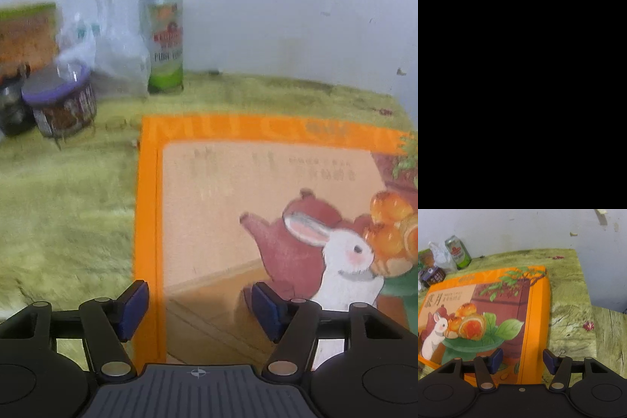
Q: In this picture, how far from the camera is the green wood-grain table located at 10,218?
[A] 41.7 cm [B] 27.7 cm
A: [B]
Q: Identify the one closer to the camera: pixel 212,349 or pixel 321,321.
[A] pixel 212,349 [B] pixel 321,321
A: [B]
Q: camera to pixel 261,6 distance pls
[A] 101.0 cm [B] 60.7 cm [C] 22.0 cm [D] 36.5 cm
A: [D]
